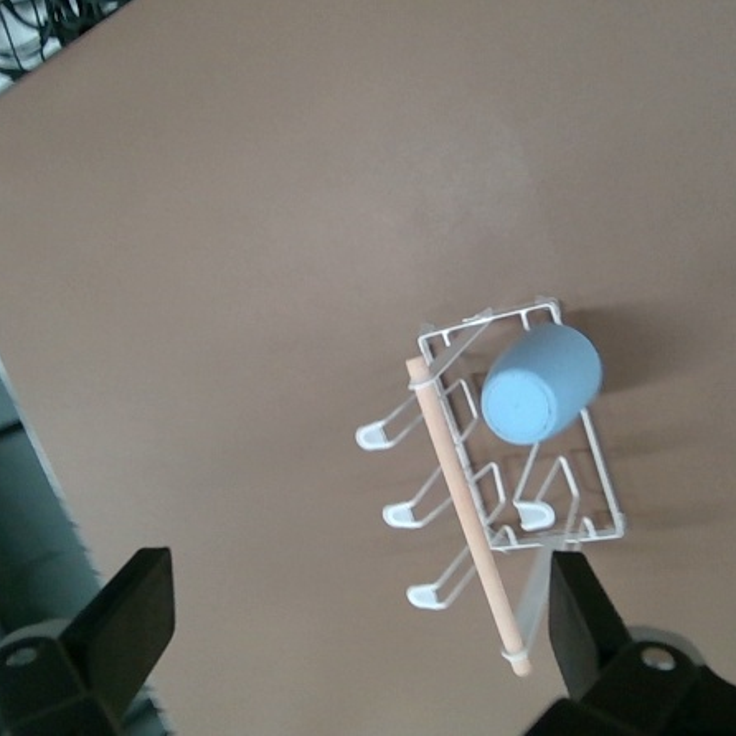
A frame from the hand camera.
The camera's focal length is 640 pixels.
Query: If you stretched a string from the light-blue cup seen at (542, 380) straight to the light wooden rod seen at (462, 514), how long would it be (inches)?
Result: Just about 4.4 in.
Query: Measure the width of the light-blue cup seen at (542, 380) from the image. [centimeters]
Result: 6.9 cm
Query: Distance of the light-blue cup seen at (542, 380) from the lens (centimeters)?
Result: Around 41.5 cm.
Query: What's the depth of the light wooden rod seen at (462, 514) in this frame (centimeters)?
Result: 44.7 cm, roughly.
